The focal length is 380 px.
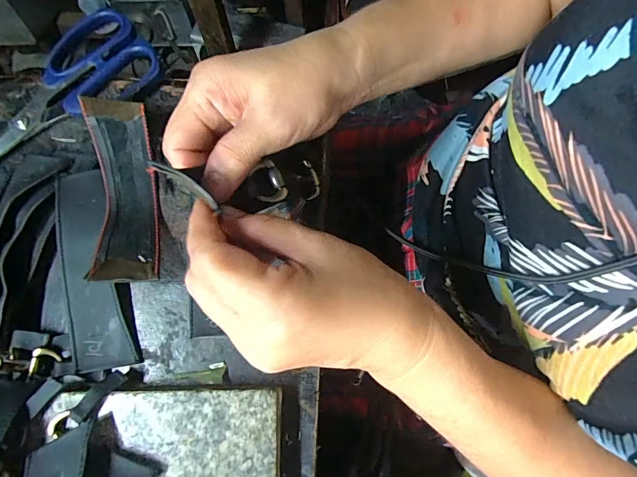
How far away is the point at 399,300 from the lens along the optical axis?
17.3 centimetres

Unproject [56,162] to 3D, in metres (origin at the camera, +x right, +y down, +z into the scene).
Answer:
(-0.191, -0.056, 0.277)

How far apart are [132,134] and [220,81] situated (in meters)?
0.116

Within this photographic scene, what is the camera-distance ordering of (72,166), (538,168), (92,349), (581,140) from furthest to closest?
(72,166)
(92,349)
(538,168)
(581,140)

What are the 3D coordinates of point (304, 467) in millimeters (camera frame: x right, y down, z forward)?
(-9, 145, 240)

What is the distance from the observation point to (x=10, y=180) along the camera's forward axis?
0.917 ft

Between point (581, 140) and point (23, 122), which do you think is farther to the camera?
point (23, 122)

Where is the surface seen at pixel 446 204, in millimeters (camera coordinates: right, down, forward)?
(102, -27, 304)

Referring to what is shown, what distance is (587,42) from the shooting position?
182 mm

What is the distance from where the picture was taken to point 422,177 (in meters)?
0.334

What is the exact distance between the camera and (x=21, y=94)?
0.296 m

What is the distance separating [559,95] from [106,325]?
302 mm

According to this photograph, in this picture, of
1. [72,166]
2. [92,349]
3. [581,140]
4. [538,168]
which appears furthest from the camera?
[72,166]

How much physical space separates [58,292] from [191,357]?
105 mm

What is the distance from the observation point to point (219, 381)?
0.245 meters

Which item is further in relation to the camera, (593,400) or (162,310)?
(162,310)

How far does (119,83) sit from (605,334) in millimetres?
354

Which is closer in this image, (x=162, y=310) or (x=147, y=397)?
(x=147, y=397)

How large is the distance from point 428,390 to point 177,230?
0.194 m

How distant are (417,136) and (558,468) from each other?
0.352 meters

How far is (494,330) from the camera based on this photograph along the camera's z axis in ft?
0.907

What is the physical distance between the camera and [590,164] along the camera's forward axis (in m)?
0.186

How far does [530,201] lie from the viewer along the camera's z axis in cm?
22.5
